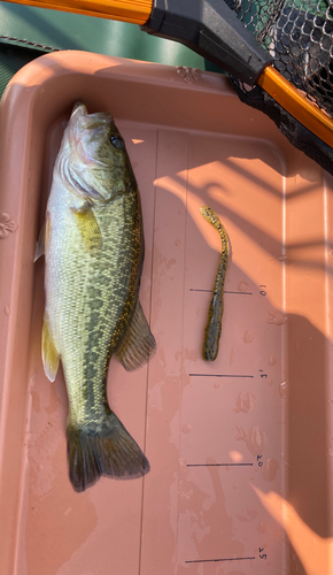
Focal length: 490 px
(1) Pick the farther one: the largemouth bass at 94,293 or the ribbed plastic lure.
(A) the largemouth bass
(B) the ribbed plastic lure
Solution: B
(2) From the camera, how far is pixel 211,452?
(A) 149 cm
(B) 87 cm
(C) 51 cm
(D) 30 cm
Solution: D
(3) Which is at less depth: pixel 86,156 or pixel 231,158?
(A) pixel 86,156
(B) pixel 231,158
Solution: A
(4) Estimate the camera's range to pixel 144,117.
(A) 31 cm
(B) 65 cm
Solution: A
(5) Not the pixel distance, the real one: how far is the largemouth bass at 94,293 from pixel 86,156?
(A) 15 cm
(B) 4 cm
(C) 8 cm
(D) 28 cm
Solution: C
(6) how far apart the ribbed plastic lure at 217,290 and pixel 211,452
(A) 5 cm
(B) 10 cm
(C) 7 cm
(D) 15 cm
Solution: B
